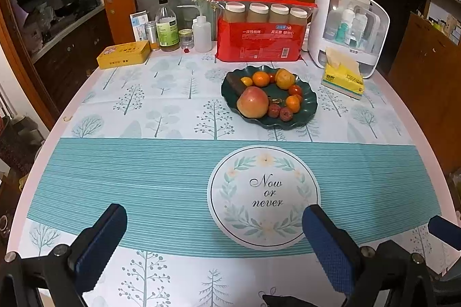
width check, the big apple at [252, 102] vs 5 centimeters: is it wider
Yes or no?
Yes

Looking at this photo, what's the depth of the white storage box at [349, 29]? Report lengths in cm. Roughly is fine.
52

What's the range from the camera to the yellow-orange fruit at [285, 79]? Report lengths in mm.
492

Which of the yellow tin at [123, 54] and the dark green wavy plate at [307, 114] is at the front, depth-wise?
dark green wavy plate

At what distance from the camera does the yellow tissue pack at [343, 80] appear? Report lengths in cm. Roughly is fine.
50

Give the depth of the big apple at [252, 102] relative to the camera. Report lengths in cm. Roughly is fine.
40

